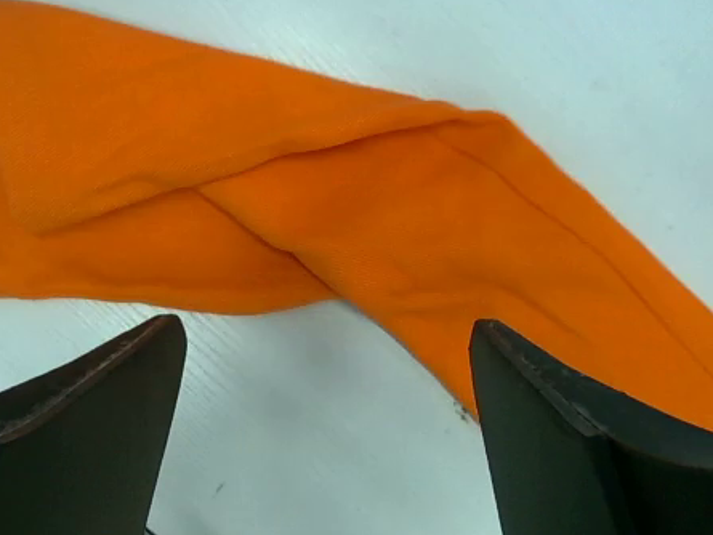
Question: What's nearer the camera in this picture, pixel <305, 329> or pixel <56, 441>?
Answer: pixel <56, 441>

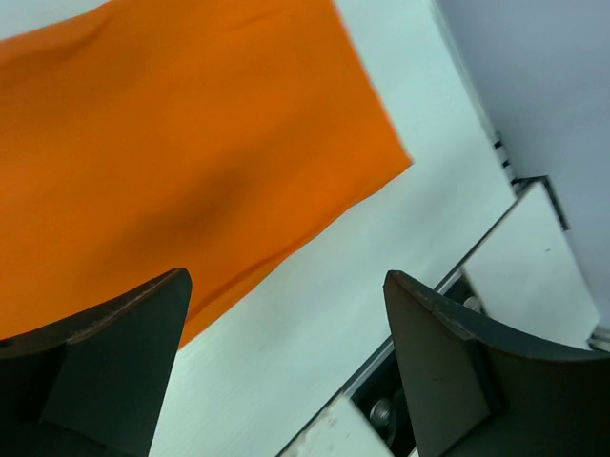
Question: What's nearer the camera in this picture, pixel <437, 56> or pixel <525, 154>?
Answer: pixel <437, 56>

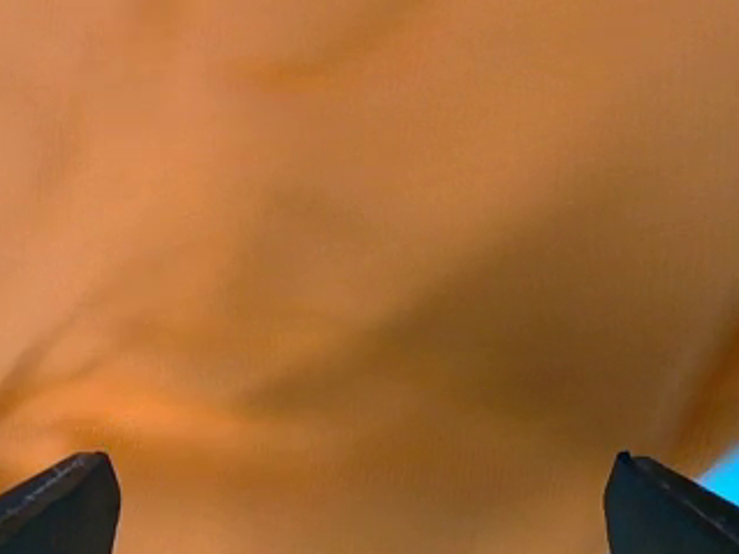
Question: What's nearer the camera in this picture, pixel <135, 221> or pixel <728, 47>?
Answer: pixel <728, 47>

